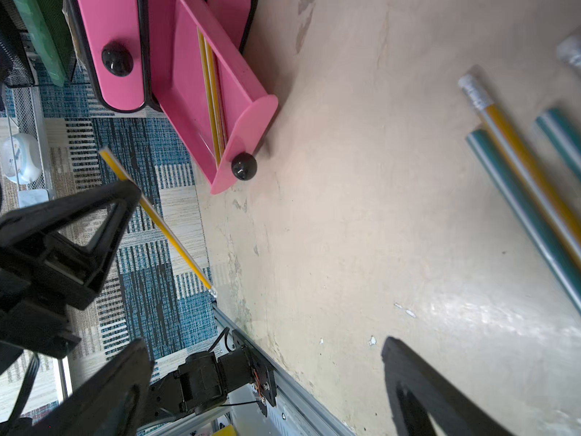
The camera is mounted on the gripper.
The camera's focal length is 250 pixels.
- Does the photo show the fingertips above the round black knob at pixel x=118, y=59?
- No.
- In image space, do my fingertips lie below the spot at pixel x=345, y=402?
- No.
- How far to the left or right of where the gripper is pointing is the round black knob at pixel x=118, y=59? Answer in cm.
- Looks like 16.5 centimetres to the left.
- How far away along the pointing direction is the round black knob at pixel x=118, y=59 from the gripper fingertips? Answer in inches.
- The round black knob at pixel x=118, y=59 is 9.8 inches ahead.
